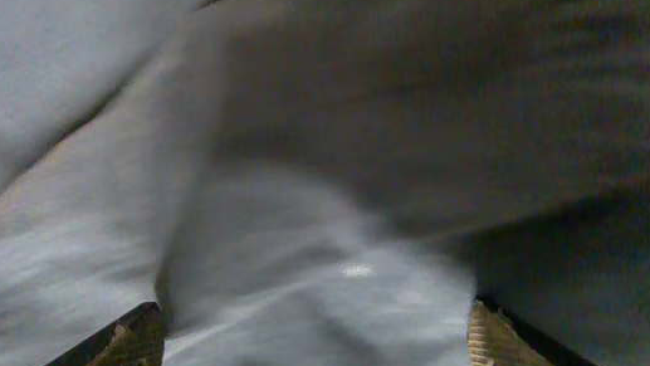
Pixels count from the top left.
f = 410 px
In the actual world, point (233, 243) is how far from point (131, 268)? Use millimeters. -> 43
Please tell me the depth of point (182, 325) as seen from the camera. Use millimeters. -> 130
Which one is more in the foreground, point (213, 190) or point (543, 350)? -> point (543, 350)
